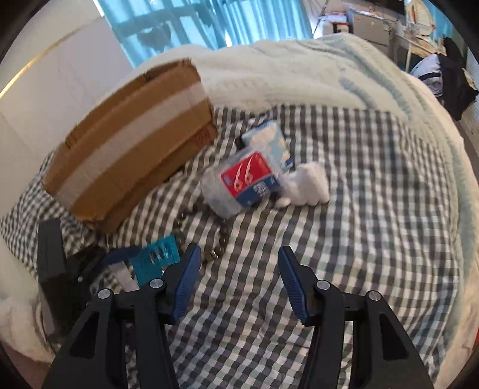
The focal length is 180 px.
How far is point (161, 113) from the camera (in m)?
0.222
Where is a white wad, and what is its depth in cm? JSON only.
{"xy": [311, 184], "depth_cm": 19.5}
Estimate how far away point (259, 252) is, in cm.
20.4
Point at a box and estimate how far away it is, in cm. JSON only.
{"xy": [131, 149], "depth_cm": 21.1}
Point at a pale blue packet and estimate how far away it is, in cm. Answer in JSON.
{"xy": [267, 142], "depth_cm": 24.4}
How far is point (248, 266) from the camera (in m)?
0.200
